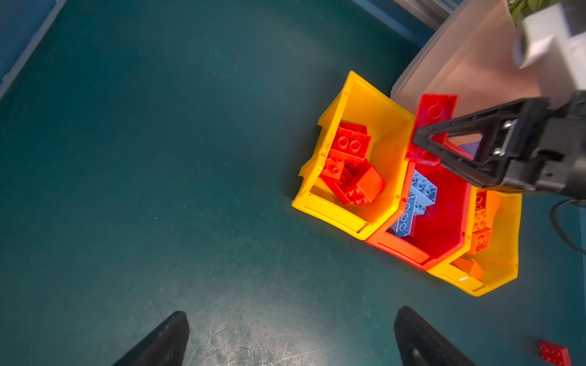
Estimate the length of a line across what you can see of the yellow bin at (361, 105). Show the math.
Real size ≈ 18.0 cm
Edge pixels: (329, 223), (390, 99)
Size in the image = sqrt((390 - 329)^2 + (223 - 99)^2) = 138 px
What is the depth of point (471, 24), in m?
0.234
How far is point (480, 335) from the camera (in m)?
0.380
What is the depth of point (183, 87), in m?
0.279
